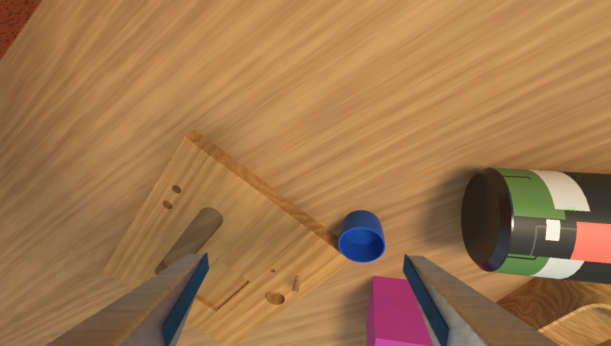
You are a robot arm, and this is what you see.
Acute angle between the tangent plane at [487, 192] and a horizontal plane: 90 deg
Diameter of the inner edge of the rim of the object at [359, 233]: 0.034 m
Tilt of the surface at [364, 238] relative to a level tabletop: 0 deg
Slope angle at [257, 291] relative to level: 0 deg
